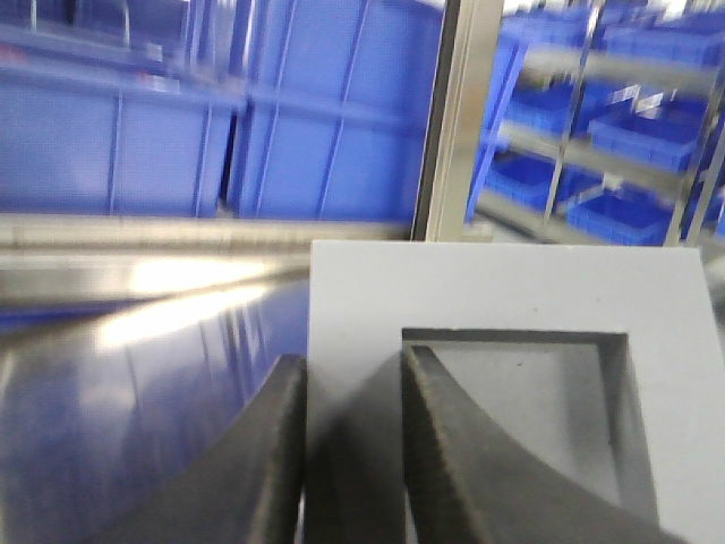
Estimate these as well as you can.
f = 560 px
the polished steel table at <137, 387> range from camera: 18.7 in.
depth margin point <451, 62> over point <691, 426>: 23.4 in.
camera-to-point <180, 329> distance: 22.3 in.
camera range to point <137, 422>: 17.2 in.
